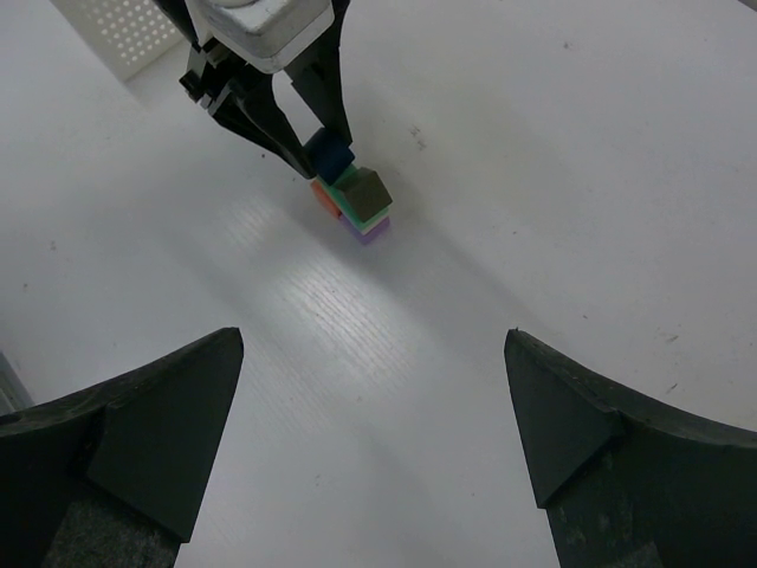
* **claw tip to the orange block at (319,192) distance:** 25 cm
